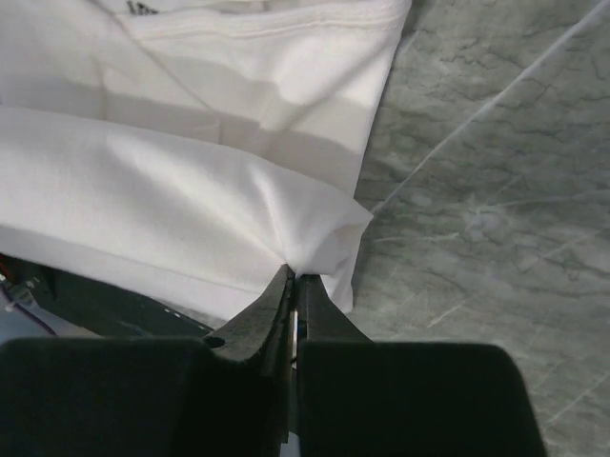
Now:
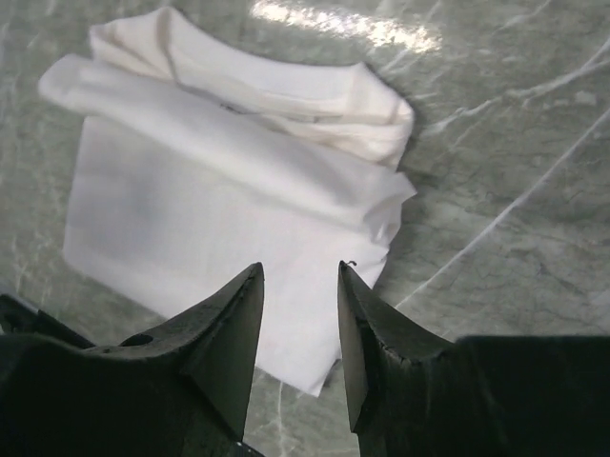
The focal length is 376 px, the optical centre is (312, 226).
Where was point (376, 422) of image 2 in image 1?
on the gripper
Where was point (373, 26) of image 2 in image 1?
out of view
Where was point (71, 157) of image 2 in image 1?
out of view
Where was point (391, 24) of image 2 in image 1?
out of view
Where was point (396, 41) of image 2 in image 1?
out of view
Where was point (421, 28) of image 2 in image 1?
out of view
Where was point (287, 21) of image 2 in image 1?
out of view
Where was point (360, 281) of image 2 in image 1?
on the gripper
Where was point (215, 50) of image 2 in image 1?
out of view
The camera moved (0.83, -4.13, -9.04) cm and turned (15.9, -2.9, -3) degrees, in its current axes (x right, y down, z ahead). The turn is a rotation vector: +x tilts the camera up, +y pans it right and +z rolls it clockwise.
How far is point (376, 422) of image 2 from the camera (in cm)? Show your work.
Match in image 1: it moves with the camera, so can't triangulate
Depth ≈ 6.3 cm
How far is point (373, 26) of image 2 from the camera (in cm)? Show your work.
Match in image 1: out of view, so can't triangulate
Depth ≈ 20.5 cm
